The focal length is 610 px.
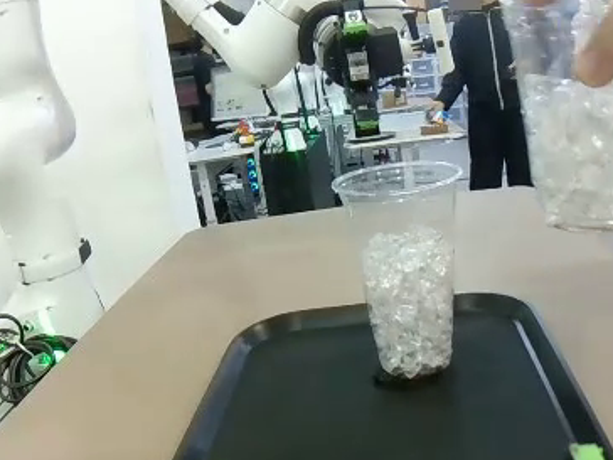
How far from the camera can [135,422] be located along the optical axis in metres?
0.43

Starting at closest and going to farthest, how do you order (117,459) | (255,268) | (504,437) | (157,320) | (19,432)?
(504,437) < (117,459) < (19,432) < (157,320) < (255,268)

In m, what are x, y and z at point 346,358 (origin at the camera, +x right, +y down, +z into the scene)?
(0.030, 0.098, 0.465)

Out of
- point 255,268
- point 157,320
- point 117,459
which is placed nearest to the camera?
point 117,459

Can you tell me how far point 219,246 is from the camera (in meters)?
0.88

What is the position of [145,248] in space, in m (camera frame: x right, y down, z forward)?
(-0.532, 0.056, 1.983)

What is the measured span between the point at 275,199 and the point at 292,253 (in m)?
2.48

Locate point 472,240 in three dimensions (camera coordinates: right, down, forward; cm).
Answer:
(18.9, 1.0, 68.4)

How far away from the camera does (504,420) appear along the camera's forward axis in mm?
343

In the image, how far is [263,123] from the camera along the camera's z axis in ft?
11.26

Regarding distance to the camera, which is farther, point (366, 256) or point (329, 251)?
point (329, 251)

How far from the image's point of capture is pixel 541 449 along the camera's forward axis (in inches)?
12.14

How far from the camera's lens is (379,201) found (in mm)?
398

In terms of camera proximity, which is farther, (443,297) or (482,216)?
(482,216)

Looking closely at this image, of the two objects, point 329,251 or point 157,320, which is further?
point 329,251

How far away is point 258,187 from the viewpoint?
3391mm

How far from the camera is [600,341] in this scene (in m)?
0.41

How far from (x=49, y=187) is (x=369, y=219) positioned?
592 mm

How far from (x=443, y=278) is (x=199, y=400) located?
0.20 meters

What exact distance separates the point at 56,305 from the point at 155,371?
40.7cm

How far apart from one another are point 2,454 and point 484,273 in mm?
460

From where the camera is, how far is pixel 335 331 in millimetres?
519

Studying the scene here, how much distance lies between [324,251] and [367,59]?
0.812 feet
